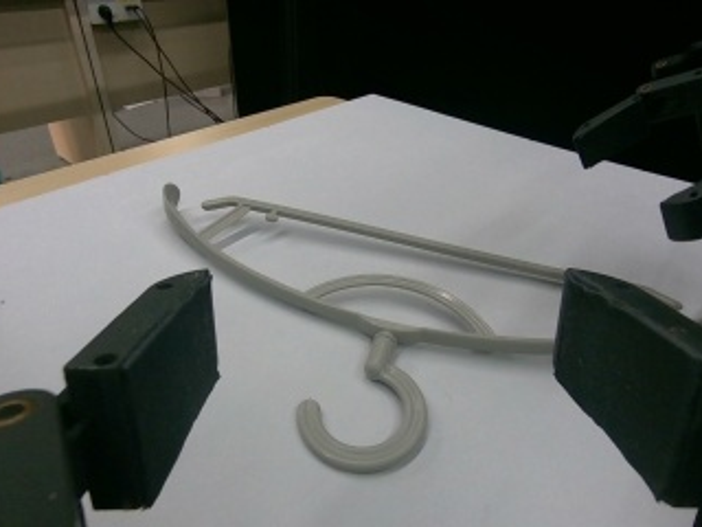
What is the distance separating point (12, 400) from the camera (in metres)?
0.065

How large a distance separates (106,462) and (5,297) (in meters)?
0.305

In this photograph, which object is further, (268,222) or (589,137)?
(268,222)

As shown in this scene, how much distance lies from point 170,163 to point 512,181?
13.65 inches

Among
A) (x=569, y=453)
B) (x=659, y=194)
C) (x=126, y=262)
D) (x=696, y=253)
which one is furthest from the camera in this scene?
(x=659, y=194)

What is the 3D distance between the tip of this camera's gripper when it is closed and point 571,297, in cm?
4.0

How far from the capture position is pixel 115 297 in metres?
0.311

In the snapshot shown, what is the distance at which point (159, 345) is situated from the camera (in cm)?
7.4

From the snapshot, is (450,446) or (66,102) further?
(66,102)

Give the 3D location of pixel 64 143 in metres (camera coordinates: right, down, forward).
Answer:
(-1.173, -0.491, 1.933)

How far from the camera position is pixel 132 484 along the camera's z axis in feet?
0.227

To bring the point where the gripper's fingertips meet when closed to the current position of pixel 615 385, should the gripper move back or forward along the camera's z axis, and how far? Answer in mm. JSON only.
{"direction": "back", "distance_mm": 31}

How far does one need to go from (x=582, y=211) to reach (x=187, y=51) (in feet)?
5.506

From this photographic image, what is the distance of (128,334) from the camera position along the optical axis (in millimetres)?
73

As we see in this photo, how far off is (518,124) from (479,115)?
104 millimetres

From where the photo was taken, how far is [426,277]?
34.2cm

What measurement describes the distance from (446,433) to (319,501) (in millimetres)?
71

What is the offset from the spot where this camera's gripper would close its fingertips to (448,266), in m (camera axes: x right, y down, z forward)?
(0.063, -0.005, 0.241)

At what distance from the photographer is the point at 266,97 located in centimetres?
157.3

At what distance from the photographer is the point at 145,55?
161.9 centimetres

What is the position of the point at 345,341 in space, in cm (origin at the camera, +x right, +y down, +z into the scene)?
(-0.3, 4.7, 28.7)

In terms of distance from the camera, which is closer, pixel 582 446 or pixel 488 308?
pixel 582 446

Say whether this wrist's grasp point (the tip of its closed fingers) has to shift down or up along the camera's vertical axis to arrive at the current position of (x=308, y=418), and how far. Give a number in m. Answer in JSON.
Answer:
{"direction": "down", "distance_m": 0.070}

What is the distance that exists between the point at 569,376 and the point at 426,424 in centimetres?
15.5

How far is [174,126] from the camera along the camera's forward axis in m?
1.868

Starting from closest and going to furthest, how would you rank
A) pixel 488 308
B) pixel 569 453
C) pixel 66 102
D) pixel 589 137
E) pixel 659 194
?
pixel 569 453, pixel 589 137, pixel 488 308, pixel 659 194, pixel 66 102

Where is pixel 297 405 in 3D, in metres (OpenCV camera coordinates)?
(-0.028, 0.074, 0.248)
